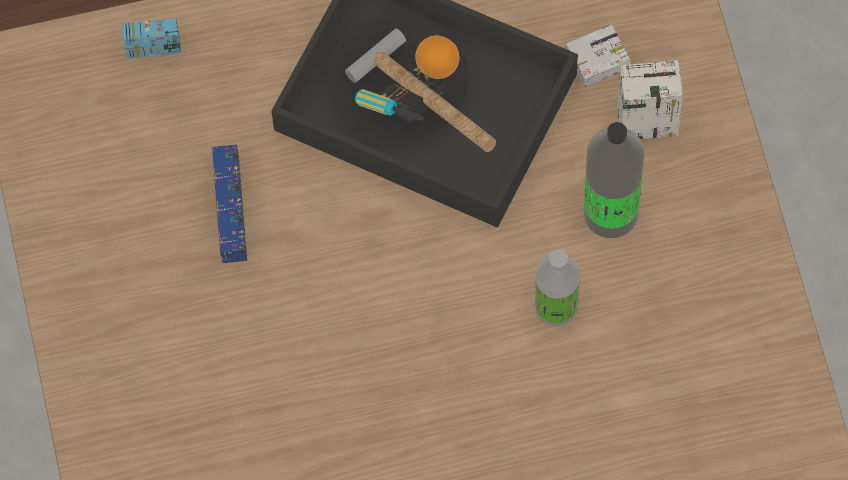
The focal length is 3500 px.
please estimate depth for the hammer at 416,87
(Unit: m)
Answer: 5.61 metres
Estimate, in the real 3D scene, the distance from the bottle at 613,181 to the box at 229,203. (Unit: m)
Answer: 0.63 metres
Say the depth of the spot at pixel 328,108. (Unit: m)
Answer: 5.66 metres
